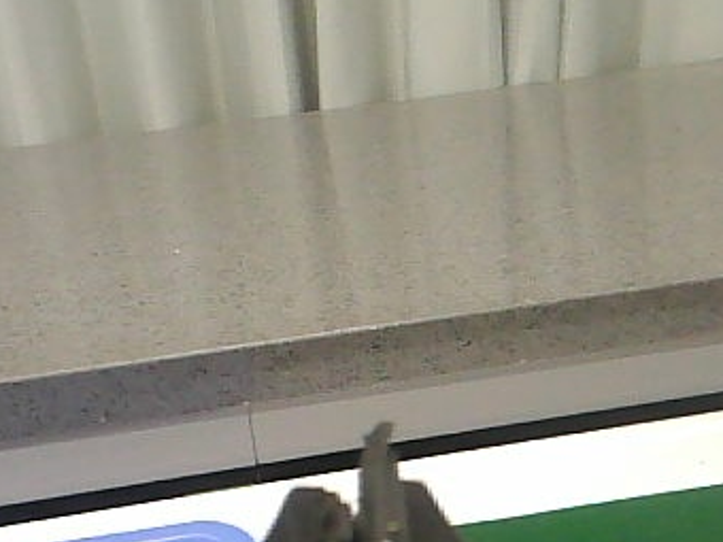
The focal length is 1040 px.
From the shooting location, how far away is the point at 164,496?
2.150ft

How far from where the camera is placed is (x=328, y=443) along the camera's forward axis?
0.66 metres

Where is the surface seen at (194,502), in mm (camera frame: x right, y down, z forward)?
(-104, 145, 646)

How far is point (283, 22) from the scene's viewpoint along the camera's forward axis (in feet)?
4.02

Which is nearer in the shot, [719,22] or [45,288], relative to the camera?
[45,288]

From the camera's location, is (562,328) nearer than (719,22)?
Yes

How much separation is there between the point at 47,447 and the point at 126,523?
6.7 cm

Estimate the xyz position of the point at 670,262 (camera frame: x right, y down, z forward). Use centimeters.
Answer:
(20.1, -0.5, 68.1)

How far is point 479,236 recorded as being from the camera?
2.534 ft

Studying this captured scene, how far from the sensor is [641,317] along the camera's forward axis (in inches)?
25.40

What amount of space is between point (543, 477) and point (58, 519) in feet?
0.99

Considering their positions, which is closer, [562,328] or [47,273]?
[562,328]

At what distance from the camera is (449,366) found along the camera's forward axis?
2.110 feet

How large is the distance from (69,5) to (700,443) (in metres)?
0.90

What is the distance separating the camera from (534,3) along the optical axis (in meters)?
1.26

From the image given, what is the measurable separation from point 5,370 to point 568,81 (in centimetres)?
85.1

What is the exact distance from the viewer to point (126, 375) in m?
0.62

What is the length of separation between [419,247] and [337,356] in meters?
0.16

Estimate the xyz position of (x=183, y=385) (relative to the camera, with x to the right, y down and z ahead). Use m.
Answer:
(-0.107, 0.069, 0.626)

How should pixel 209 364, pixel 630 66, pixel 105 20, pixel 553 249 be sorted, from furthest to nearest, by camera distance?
pixel 630 66
pixel 105 20
pixel 553 249
pixel 209 364

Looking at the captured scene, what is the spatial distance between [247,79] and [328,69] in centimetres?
9.7

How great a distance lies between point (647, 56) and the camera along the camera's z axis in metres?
1.33

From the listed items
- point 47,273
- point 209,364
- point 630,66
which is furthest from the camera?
point 630,66
